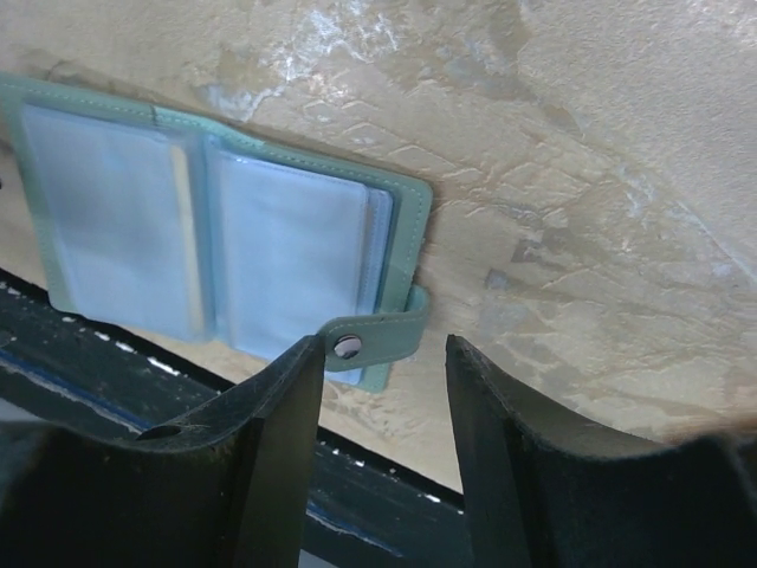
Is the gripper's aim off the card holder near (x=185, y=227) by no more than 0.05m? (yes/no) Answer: no
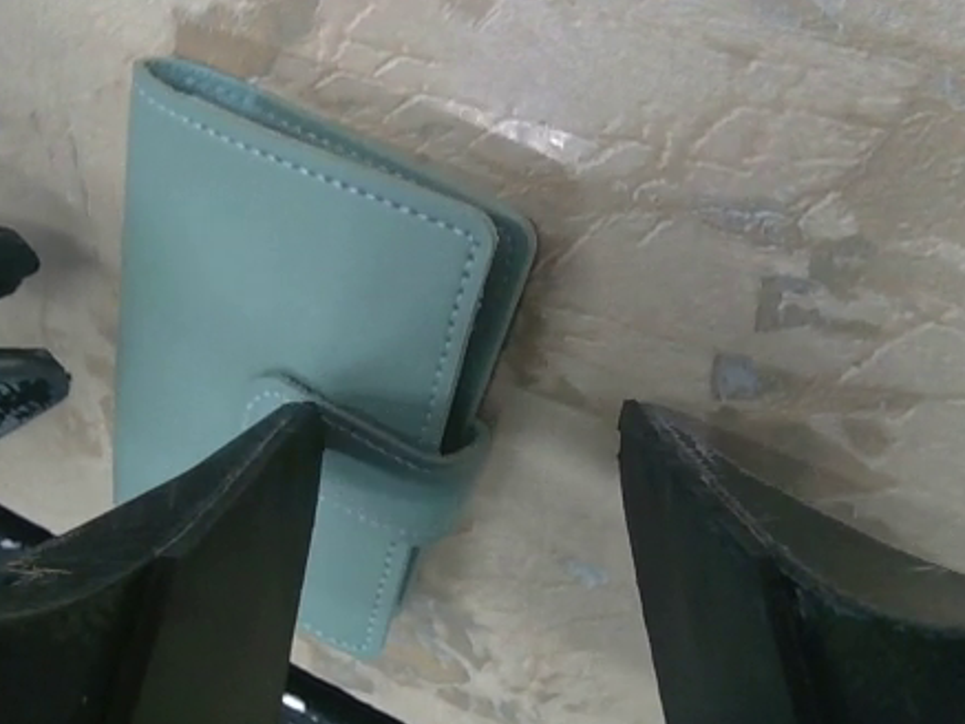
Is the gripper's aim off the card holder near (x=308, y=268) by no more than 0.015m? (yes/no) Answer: no
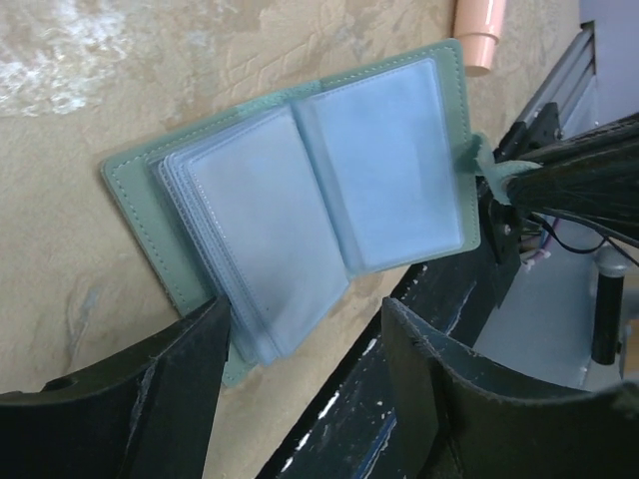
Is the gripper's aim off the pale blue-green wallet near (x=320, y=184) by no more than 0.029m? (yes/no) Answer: yes
